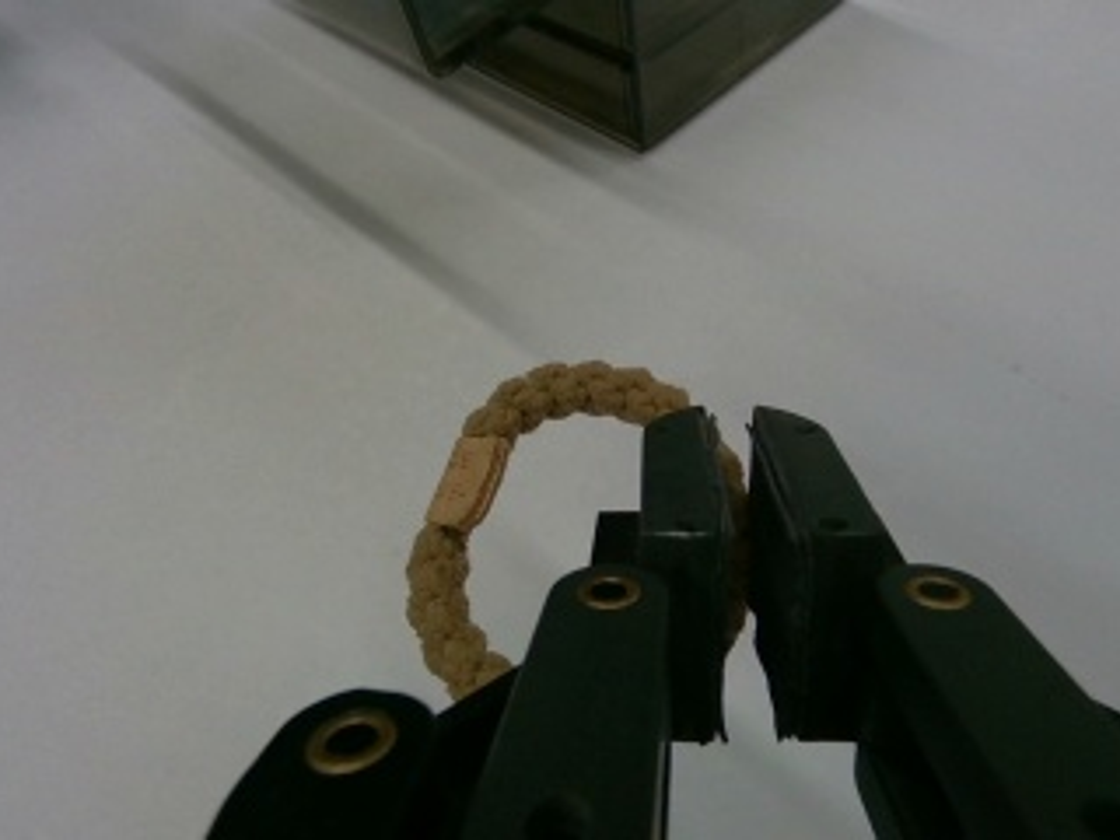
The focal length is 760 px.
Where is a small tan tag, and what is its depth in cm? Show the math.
Location: (477, 463)
Edges: (450, 527), (488, 440)
Size in pixels = sqrt((488 - 450)^2 + (527 - 440)^2) = 95 px
Physical size ≈ 1.4 cm
Distance from the camera = focal length * physical size / size in pixels = 760 * 1.4 / 95 = 11.2 cm
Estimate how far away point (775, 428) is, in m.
0.100
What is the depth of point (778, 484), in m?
0.086
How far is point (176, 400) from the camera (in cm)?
23.3
